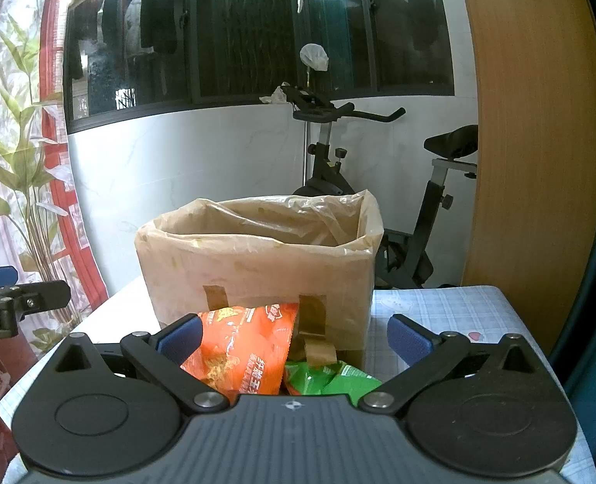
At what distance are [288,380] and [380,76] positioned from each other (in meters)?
1.754

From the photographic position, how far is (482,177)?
0.568 m

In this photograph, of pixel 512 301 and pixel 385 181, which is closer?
pixel 512 301

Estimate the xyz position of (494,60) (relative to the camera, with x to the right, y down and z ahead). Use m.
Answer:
(0.437, -0.403, 0.431)

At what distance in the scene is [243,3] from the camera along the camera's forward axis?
148.2cm

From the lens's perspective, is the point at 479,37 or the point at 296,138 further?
the point at 296,138

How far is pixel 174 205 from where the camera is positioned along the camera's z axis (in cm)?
140.7

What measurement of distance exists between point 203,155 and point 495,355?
1586 millimetres

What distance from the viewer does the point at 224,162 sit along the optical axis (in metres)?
1.561

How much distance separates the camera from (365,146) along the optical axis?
1586 millimetres

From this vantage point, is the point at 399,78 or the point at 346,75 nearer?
the point at 399,78

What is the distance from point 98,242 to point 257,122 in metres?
1.133

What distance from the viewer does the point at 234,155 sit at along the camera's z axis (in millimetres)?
1591

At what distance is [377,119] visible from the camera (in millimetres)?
1376

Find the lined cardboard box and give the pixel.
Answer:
(256, 268)

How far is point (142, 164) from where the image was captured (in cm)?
123.3

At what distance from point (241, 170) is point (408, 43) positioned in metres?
1.230

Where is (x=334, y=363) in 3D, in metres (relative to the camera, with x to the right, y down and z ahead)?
(0.037, 0.124, 0.276)
